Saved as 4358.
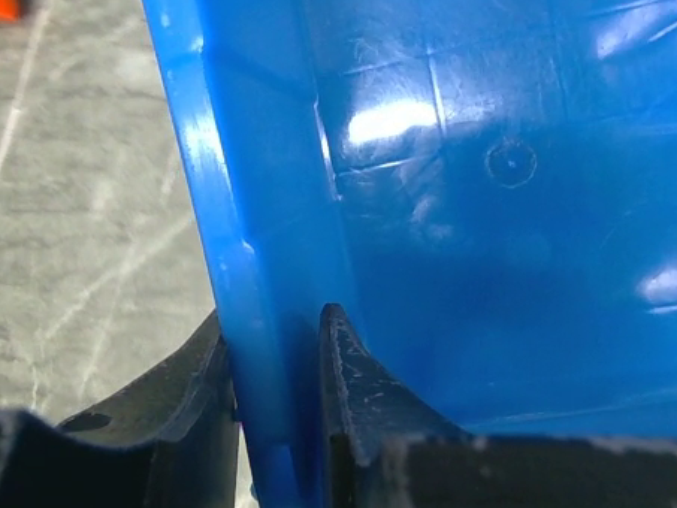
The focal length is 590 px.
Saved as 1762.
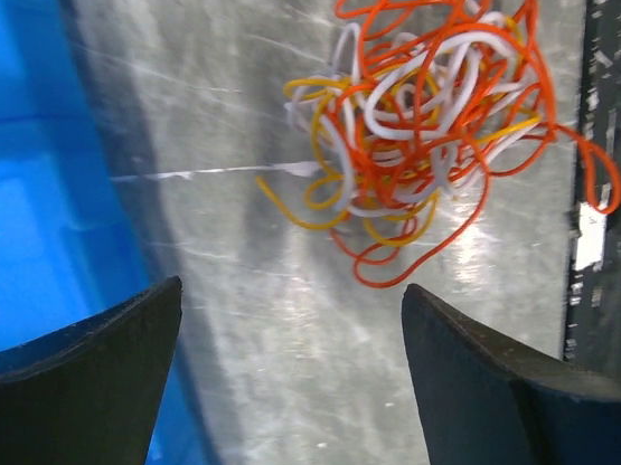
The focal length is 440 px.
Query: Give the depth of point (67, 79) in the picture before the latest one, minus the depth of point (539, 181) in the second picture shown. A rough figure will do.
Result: 48 mm
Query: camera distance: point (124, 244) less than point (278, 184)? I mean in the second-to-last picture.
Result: No
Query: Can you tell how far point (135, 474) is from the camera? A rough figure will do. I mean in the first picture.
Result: 56 mm
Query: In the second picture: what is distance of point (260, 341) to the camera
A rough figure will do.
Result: 222 mm
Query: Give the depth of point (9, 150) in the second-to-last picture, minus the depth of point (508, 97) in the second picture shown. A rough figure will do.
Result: 93 mm
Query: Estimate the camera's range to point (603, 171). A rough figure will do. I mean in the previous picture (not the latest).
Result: 209 mm
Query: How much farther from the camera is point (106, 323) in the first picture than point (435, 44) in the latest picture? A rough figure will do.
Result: 127 mm
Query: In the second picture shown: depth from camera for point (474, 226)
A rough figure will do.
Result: 195 mm
